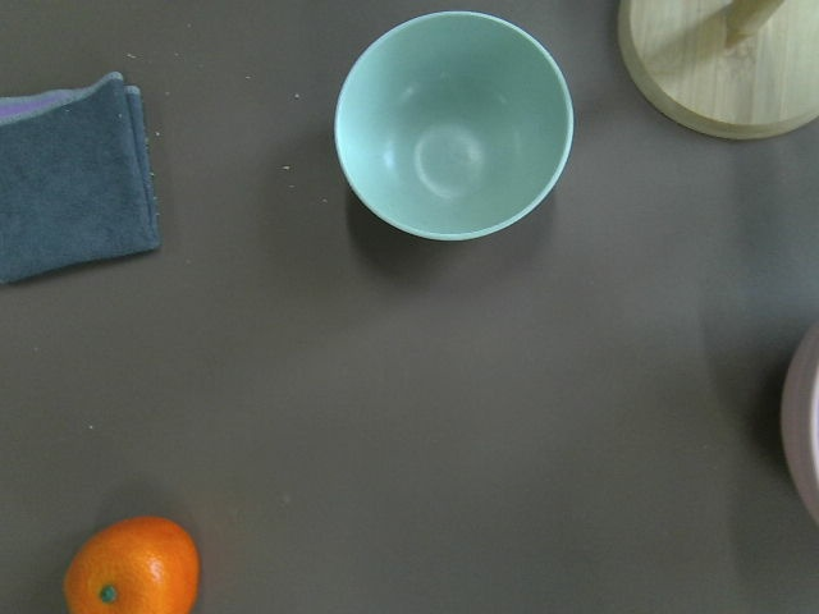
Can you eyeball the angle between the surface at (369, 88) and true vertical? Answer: Around 26 deg.
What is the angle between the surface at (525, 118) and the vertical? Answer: Around 32 deg.
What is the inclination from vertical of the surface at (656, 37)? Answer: Around 88 deg.
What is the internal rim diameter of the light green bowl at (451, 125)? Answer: Around 5.0 inches.
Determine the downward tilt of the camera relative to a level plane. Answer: Around 81 deg.
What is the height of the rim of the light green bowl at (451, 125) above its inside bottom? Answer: Around 2.1 inches.
